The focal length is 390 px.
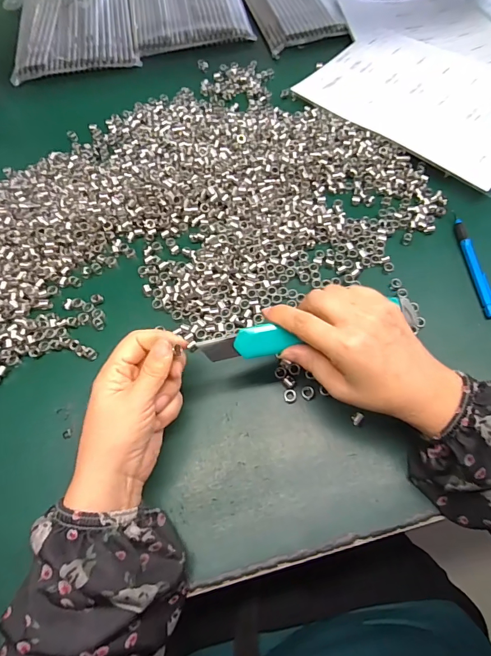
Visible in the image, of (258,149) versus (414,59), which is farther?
(414,59)

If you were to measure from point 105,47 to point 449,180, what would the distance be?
1.797ft

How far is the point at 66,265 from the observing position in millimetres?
434

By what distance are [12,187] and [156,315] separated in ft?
0.828

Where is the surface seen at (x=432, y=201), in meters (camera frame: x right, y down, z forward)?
(0.216, -0.145, 0.421)

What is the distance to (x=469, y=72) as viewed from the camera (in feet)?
1.586

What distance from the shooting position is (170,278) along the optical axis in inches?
16.32

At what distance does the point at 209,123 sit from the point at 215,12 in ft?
0.896

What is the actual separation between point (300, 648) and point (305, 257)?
37.6 cm

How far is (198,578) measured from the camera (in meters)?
0.318

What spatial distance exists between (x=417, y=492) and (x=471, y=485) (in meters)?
0.059

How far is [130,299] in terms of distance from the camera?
0.416 metres

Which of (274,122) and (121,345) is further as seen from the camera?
(274,122)

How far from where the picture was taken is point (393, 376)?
26.3cm

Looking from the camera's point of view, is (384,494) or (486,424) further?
(384,494)

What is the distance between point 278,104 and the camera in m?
0.516

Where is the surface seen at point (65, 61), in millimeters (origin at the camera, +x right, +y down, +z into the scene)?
(-271, -404, 586)

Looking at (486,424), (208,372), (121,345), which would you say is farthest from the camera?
(208,372)

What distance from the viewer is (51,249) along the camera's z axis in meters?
0.434

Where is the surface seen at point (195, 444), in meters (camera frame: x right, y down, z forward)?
(-0.040, 0.097, 0.351)

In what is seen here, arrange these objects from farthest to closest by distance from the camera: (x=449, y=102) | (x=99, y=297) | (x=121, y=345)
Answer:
(x=449, y=102) > (x=99, y=297) > (x=121, y=345)

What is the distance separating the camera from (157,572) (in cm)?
28.9

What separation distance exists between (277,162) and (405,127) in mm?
178
